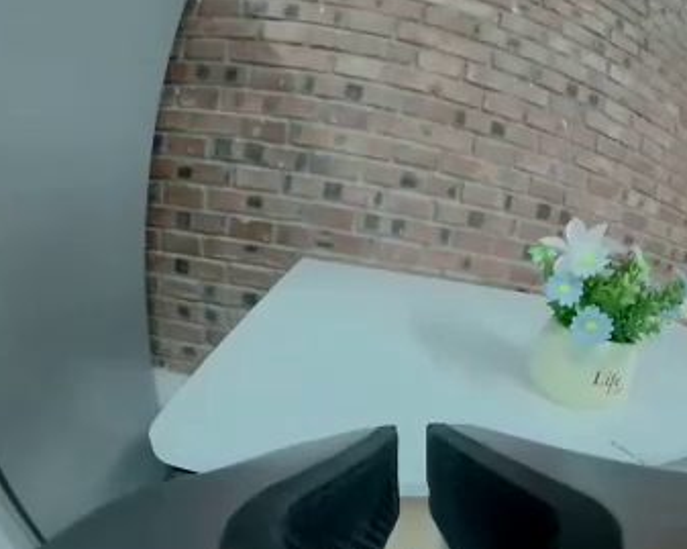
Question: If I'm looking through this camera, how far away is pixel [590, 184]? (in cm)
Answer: ~67.5 cm

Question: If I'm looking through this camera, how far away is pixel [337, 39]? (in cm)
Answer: ~61.7 cm

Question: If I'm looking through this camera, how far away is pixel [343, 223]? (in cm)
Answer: ~72.6 cm

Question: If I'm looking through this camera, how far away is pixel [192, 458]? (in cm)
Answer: ~17.9 cm

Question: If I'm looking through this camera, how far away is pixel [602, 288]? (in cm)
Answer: ~22.8 cm

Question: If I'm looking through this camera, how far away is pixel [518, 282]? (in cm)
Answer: ~75.5 cm

